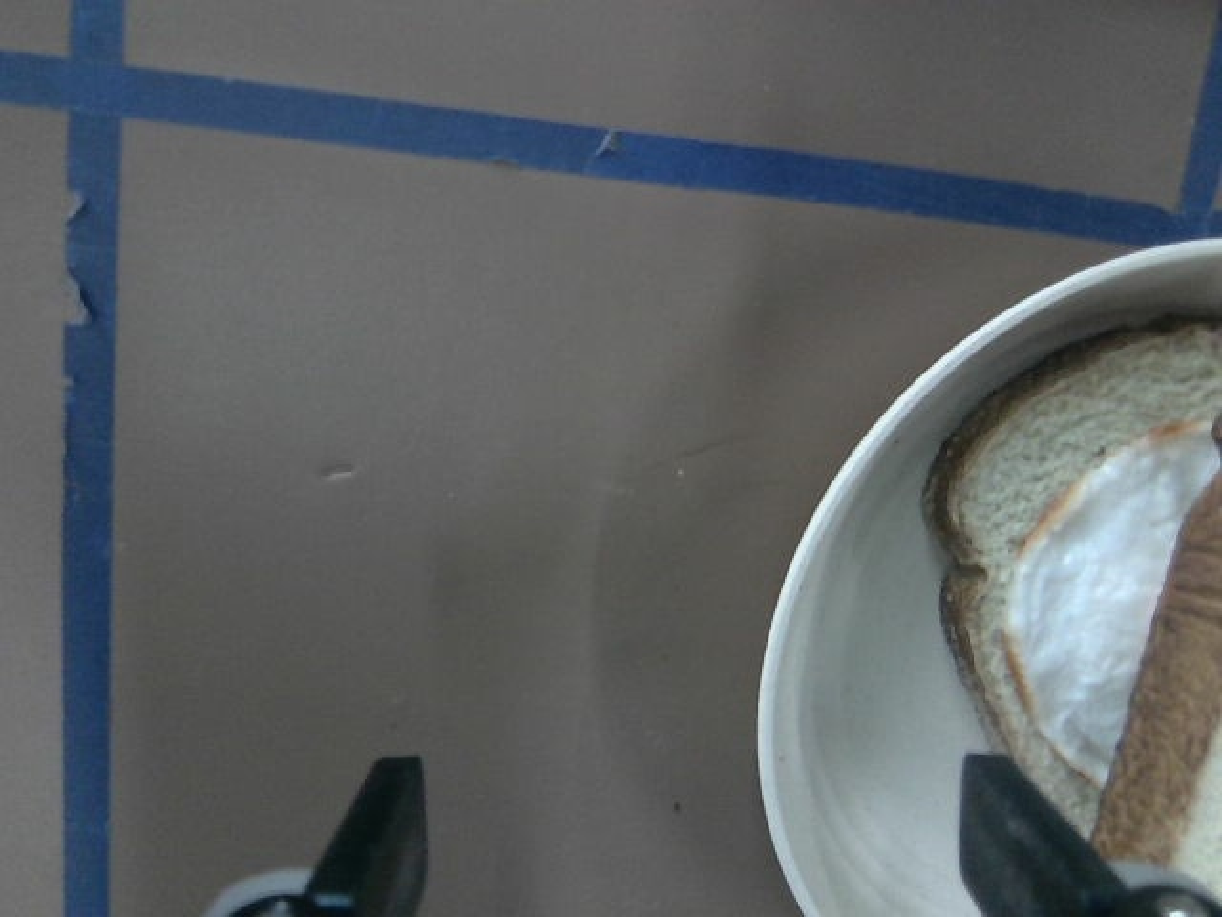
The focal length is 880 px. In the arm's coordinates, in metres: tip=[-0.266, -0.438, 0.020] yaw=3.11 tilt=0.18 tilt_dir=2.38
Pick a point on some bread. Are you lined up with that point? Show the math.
Bread: pixel (1127, 386)
Going straight down, the gripper lands at: (661, 715)
Offset right in the image ≈ 0.082 m
Offset up in the image ≈ 0.070 m
Image right, in the arm's axes = (cos(yaw), sin(yaw)) = (cos(3.11), sin(3.11)) = (-1.000, 0.032)
Image up, in the arm's axes = (-sin(yaw), cos(yaw)) = (-0.032, -1.000)
Move = offset right · image right + offset up · image up = 0.082 · (-1.000, 0.032) + 0.070 · (-0.032, -1.000) = (-0.084, -0.067) m
Target = tip + move = (-0.266, -0.438) + (-0.084, -0.067) = (-0.350, -0.505) m
Distance to move = √((-0.084)² + (-0.067)²) = 0.107 m
Lined up (within 0.02 m)? 0.107 ≥ 0.02, so no
